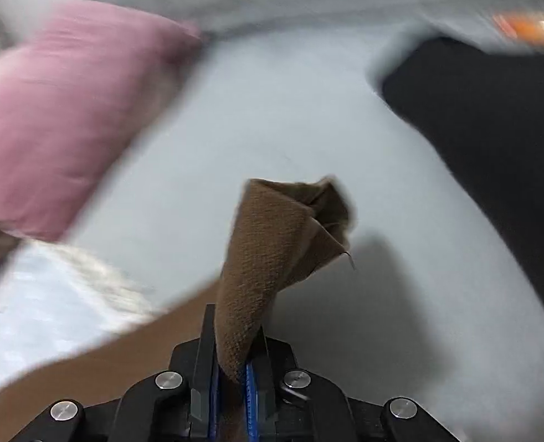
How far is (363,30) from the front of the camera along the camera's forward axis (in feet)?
1.901

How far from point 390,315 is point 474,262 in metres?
0.073

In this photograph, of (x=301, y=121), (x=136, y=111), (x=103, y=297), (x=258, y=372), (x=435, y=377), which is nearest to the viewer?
(x=258, y=372)

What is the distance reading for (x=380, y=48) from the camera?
493 mm

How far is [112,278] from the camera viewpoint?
12.81 inches

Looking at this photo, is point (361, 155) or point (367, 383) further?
point (361, 155)

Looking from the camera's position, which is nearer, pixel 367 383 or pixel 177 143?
pixel 367 383

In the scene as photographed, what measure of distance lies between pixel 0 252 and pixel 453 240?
2.258 ft

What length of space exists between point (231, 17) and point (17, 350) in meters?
0.920

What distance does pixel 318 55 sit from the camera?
550 millimetres

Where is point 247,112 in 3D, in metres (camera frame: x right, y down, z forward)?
(-0.034, -0.160, 0.482)

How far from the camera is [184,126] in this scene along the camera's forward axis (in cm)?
53.5

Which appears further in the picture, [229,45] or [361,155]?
[229,45]

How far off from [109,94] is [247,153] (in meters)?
0.356

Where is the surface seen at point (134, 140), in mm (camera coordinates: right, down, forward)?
(-255, -152, 584)

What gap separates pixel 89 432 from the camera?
0.191ft

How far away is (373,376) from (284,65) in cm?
53.8

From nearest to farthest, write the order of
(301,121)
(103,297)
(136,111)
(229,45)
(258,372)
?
(258,372) < (103,297) < (301,121) < (136,111) < (229,45)

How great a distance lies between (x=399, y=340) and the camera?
0.632ft

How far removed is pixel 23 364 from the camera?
0.275 m

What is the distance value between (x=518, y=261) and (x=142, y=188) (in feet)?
1.433

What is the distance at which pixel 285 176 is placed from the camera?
0.343 meters

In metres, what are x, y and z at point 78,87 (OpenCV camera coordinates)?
(-0.359, -0.253, 0.525)
